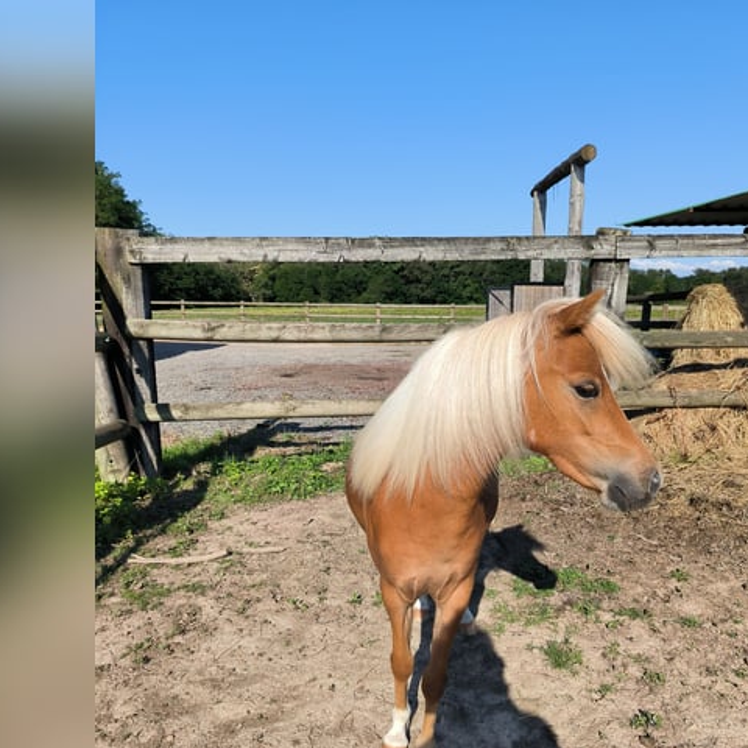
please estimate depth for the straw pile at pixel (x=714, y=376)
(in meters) around 3.56 m
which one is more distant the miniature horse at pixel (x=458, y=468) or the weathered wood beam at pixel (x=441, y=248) the weathered wood beam
